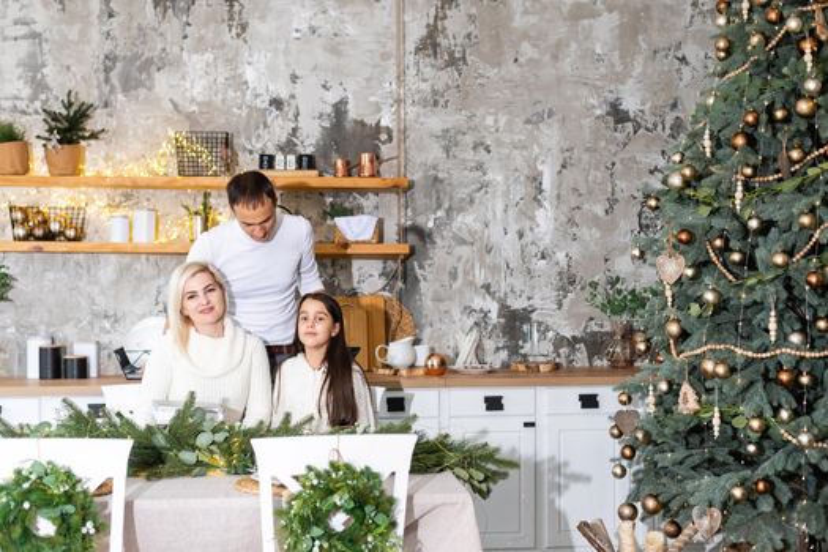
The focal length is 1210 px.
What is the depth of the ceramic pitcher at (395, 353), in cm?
593.4
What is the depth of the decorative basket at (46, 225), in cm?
590.2
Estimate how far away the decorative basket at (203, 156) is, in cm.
595.3
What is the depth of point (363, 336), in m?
6.068
